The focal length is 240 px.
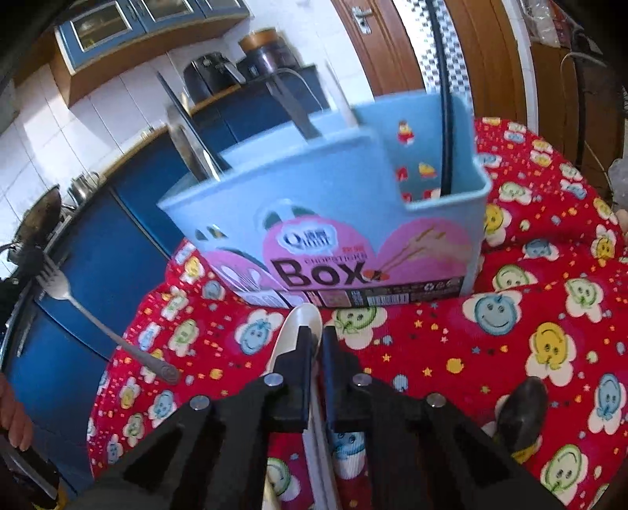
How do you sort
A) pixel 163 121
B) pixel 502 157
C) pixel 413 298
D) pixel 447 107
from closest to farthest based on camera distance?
pixel 447 107, pixel 413 298, pixel 502 157, pixel 163 121

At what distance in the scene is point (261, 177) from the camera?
9.5cm

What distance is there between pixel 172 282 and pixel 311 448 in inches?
11.00

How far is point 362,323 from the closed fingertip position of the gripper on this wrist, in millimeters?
32

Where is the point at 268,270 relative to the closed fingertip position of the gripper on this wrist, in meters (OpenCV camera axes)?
(-0.029, -0.038, 0.014)

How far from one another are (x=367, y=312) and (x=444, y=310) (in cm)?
4.9

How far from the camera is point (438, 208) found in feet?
0.295

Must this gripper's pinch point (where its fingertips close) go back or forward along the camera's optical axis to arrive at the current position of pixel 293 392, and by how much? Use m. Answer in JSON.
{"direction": "back", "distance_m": 0.054}

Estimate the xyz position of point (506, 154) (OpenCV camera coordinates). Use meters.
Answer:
(0.229, -0.141, 0.193)

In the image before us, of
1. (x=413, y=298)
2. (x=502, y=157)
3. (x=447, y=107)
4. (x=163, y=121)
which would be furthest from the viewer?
(x=163, y=121)

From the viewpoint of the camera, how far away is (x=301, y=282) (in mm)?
146

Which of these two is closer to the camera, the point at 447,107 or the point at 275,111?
the point at 447,107

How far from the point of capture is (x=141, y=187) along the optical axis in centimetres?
52.1

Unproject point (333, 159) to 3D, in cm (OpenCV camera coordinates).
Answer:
(0.7, -4.2, 8.2)

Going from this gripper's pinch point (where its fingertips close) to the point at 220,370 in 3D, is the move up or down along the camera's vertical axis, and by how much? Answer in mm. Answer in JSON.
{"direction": "down", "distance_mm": 38}

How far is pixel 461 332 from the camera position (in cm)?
11.3

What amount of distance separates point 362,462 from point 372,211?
0.391ft

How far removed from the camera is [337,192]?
0.308ft

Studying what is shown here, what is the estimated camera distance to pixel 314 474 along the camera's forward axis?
0.288 ft

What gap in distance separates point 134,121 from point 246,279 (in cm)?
126.4

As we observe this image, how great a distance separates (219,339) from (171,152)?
67.6 cm

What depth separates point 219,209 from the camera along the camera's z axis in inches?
4.58

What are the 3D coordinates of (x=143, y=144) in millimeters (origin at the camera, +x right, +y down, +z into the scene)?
(-477, -357, 475)

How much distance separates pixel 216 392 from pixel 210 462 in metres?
0.113

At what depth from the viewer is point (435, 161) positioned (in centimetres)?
12.6

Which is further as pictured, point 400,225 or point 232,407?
point 400,225

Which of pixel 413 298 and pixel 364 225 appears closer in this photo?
pixel 364 225
